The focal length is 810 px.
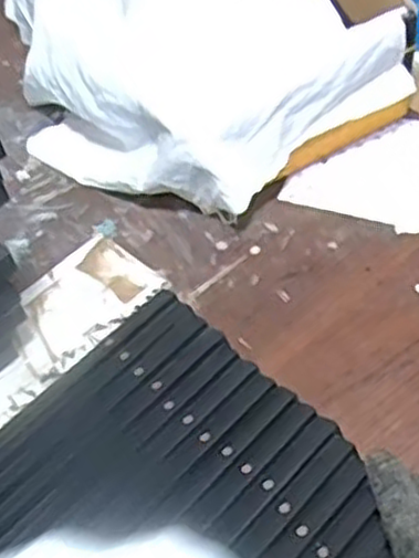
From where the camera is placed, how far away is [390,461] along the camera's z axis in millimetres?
444

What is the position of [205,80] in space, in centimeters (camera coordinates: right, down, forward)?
(-0.3, -14.7, 61.7)

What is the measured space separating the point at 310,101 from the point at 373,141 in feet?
0.34

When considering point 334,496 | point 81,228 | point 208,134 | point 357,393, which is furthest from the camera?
point 81,228

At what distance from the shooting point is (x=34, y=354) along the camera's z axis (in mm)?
543

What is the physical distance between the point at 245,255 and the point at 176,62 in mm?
156

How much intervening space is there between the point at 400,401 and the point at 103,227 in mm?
278

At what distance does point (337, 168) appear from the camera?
679mm

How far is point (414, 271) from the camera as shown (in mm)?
601

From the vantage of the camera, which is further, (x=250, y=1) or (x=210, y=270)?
(x=250, y=1)

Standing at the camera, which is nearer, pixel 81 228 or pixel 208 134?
pixel 208 134

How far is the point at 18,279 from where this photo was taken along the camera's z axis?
632mm

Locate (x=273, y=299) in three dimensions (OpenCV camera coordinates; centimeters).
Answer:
(4.8, 1.6, 59.9)

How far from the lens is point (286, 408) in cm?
49.3

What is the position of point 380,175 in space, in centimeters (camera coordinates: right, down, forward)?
(14.2, -8.5, 67.4)

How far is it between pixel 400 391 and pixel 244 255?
0.548 ft

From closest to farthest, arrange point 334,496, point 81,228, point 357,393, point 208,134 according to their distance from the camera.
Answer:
point 334,496, point 357,393, point 208,134, point 81,228

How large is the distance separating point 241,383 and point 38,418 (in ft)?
0.42

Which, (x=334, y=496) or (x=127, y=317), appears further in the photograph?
(x=127, y=317)

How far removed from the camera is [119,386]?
0.51 m

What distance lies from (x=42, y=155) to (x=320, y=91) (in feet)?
0.83

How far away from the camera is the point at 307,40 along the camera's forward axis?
2.123 ft

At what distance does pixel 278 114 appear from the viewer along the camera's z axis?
0.60 meters
